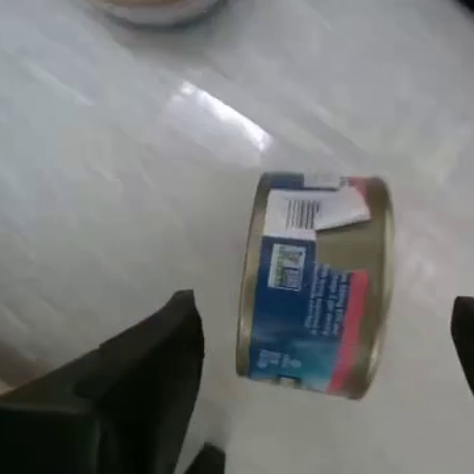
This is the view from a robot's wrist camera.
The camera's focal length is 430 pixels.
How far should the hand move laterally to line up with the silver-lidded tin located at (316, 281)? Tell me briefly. 4 mm to the left, more or less.
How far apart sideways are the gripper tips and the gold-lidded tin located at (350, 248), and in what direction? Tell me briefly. Just about 5 mm to the right.
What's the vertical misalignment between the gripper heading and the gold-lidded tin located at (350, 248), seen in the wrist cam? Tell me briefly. Roughly 13 mm up.
